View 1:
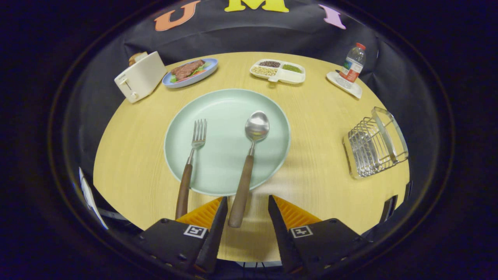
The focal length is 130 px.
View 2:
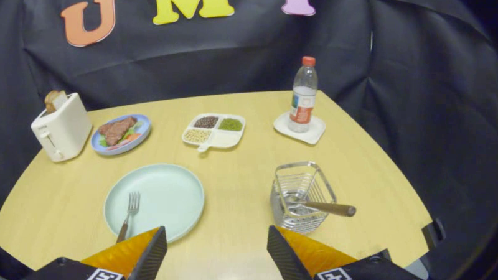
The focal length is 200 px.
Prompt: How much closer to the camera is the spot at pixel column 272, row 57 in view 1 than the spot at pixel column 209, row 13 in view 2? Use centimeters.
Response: 27.3cm

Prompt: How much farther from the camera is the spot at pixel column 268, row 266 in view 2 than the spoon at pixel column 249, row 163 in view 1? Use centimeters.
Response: 8.6cm

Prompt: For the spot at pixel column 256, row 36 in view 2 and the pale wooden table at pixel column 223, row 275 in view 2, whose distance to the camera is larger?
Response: The spot at pixel column 256, row 36 in view 2

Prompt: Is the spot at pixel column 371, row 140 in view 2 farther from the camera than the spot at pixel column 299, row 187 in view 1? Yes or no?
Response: Yes

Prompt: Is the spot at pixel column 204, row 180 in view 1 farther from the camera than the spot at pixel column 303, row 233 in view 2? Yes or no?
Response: No

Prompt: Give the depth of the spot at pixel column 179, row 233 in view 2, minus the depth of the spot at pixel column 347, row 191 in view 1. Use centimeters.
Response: 13.0cm

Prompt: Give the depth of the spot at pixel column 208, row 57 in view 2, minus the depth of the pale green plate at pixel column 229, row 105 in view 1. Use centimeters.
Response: 58.3cm

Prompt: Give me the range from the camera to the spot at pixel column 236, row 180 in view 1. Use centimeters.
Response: Around 16.7cm

